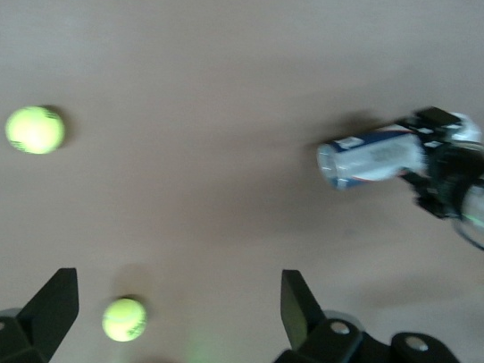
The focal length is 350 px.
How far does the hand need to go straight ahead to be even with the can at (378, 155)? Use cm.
34.5 cm

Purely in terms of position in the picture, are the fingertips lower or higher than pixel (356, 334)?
higher

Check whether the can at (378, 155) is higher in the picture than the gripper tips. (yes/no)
yes

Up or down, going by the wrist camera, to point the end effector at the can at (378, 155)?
up

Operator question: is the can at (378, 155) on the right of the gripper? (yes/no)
yes

